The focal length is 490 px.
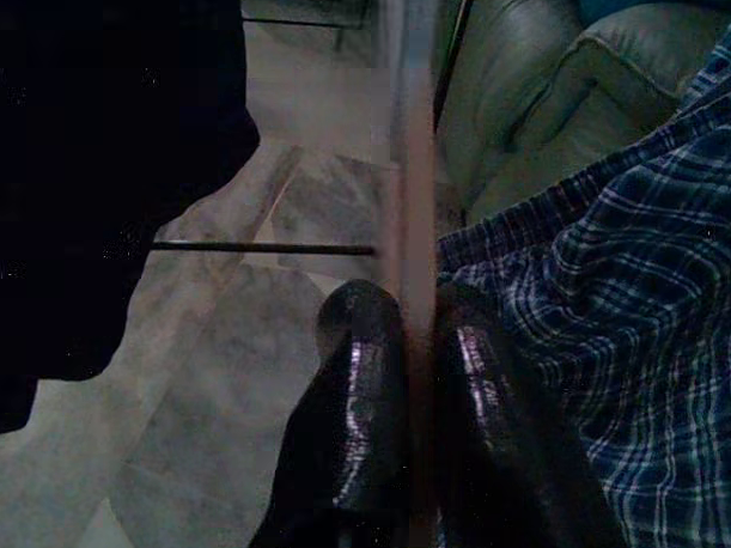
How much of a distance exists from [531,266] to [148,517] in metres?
0.644

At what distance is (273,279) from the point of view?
2.739 ft

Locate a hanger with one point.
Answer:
(412, 170)

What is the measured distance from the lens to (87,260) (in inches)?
9.92

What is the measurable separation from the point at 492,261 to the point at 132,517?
24.88 inches

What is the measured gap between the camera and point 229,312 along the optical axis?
2.607 ft

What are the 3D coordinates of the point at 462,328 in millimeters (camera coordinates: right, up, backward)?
(14, -8, -72)

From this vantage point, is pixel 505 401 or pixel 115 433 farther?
pixel 115 433

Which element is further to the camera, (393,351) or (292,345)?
(292,345)

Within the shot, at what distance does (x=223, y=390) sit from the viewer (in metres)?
0.736

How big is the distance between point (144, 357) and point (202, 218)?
257mm

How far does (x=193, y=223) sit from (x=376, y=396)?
0.847 meters

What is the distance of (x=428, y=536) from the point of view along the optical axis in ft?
0.233

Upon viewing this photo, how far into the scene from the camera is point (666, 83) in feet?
1.565

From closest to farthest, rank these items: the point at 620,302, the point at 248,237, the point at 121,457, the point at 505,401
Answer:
the point at 505,401 → the point at 620,302 → the point at 121,457 → the point at 248,237

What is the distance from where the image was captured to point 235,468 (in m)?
0.687

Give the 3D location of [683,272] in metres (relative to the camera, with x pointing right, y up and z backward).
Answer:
(0.115, 0.001, -0.173)

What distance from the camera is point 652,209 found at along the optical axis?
0.173 metres
